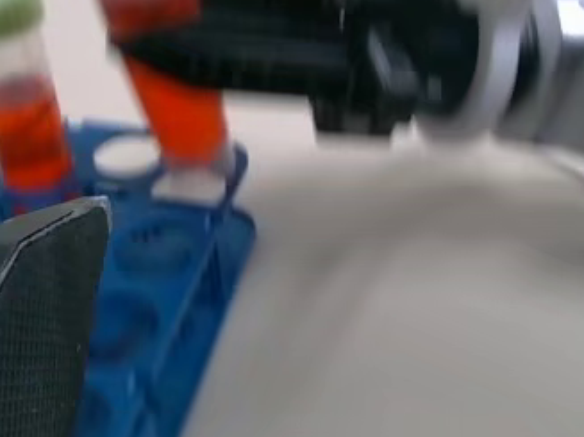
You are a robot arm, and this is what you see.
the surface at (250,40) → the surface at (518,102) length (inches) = 4.1
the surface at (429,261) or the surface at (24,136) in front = surface at (24,136)
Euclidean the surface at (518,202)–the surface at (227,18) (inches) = 6.8
